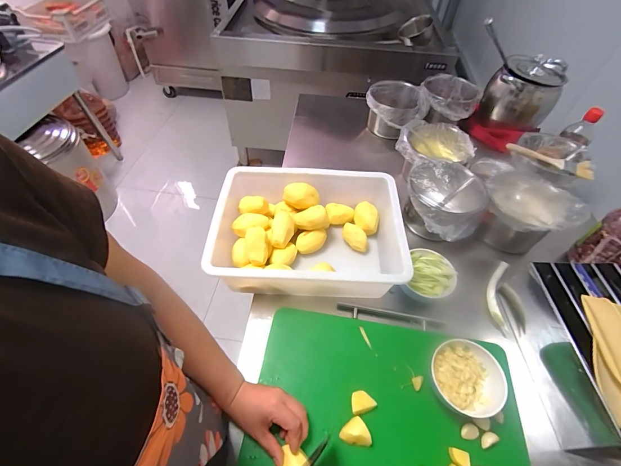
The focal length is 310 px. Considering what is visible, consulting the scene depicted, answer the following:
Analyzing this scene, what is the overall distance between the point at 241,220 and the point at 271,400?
33.7 centimetres

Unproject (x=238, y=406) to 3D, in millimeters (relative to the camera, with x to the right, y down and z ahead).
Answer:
(-99, 238, 430)

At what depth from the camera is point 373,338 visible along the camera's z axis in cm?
54.9

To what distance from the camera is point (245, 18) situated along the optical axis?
160.5 centimetres

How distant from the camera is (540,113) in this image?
0.90 metres

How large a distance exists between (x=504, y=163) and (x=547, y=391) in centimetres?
51.9

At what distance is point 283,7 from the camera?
156.5 centimetres

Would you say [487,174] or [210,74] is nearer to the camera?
[487,174]

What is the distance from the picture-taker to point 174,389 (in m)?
0.26

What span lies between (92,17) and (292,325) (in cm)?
267.3

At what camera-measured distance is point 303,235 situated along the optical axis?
2.152ft

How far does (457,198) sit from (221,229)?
517 mm

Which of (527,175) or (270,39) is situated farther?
(270,39)

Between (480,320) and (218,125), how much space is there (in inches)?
88.89

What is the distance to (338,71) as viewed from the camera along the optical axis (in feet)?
4.82

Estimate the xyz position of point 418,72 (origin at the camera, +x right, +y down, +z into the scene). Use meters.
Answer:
(0.491, -0.725, 1.420)

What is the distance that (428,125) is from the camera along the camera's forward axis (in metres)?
0.82

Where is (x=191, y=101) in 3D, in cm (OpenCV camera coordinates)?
(-93.3, -103.4, 245.7)

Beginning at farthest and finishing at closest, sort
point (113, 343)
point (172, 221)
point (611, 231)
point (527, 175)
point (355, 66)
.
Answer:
point (172, 221)
point (355, 66)
point (527, 175)
point (611, 231)
point (113, 343)

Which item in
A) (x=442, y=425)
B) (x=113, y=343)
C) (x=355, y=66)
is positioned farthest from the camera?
(x=355, y=66)

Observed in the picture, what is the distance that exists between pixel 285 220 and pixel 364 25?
1301 mm

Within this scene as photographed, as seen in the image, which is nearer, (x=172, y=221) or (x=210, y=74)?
(x=172, y=221)

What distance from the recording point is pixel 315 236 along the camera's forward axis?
2.149 feet
